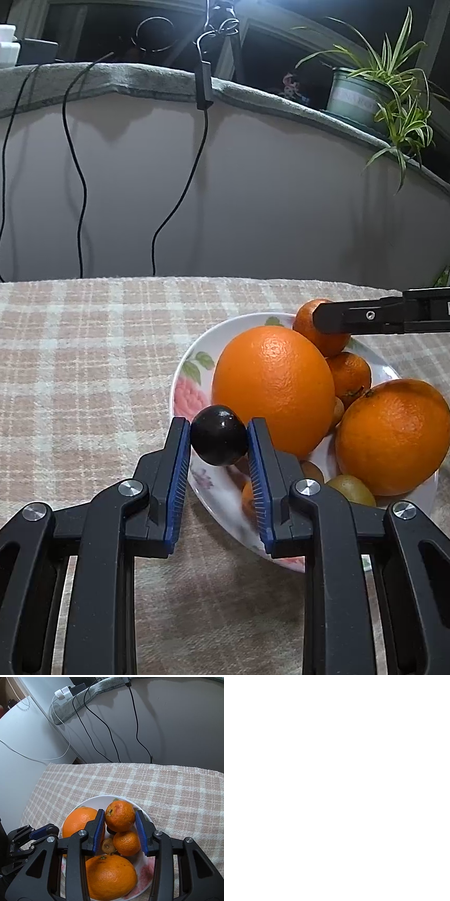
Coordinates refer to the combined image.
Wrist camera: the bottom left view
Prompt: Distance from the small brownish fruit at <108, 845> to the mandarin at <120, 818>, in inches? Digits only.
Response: 2.1

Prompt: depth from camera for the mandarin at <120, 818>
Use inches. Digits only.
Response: 4.6

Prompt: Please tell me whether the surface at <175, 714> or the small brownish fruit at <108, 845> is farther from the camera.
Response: surface at <175, 714>

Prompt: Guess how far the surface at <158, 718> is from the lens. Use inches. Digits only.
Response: 9.8

